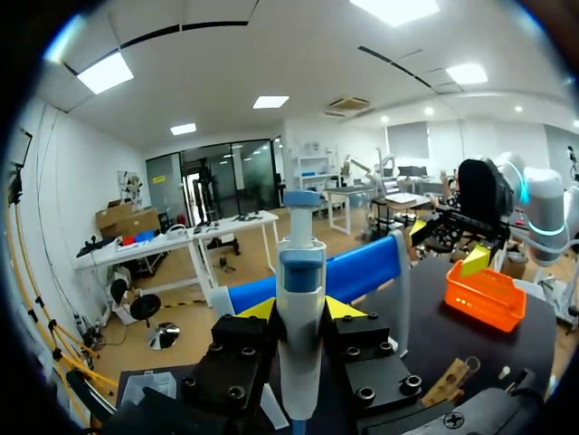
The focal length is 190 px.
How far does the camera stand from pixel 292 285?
89mm

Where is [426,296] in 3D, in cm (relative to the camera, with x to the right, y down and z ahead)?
(39.6, 21.7, 47.2)

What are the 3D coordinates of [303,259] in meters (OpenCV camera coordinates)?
(0.002, 0.015, 0.086)

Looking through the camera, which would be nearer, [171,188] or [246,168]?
[171,188]

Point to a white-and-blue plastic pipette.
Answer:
(298,263)

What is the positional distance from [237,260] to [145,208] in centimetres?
347.9

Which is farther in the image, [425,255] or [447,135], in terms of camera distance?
[447,135]

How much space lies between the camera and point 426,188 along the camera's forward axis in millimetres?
4225

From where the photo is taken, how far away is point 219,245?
295.9cm

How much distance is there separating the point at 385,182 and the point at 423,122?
4021 millimetres

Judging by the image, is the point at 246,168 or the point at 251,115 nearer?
the point at 251,115

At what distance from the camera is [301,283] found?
89 mm

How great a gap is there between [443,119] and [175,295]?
665.6 cm

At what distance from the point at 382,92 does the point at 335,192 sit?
7.367 feet

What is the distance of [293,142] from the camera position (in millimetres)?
4527

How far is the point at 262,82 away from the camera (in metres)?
2.31

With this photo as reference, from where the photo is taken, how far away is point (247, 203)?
573.5 centimetres

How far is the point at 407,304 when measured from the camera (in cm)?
29.2
